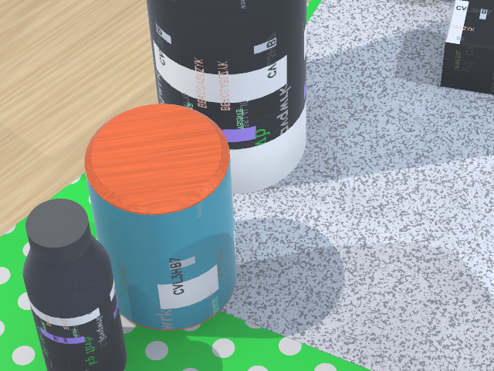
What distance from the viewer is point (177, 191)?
26.93 inches

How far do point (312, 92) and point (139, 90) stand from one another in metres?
1.333

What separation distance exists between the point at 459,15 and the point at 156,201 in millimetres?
275

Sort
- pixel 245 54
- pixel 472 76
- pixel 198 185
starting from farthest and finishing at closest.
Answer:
1. pixel 472 76
2. pixel 245 54
3. pixel 198 185

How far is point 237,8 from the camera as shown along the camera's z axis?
0.711m

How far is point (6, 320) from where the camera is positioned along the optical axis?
30.38 inches

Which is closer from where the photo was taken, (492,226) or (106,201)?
(106,201)

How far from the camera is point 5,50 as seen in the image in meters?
2.256

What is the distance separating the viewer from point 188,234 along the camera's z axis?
699mm

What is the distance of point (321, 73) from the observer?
0.887 meters

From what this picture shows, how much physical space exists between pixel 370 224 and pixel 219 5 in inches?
6.84

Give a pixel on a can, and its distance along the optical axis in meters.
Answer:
(164, 213), 0.681 meters

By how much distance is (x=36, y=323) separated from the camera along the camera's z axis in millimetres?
705

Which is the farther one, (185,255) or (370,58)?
(370,58)

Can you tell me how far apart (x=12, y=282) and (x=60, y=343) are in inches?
3.81

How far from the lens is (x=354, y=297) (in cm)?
77.4

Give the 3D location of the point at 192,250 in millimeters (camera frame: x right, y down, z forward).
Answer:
(-28, 33, 709)

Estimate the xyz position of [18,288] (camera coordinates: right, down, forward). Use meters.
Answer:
(-0.129, 0.058, 0.785)
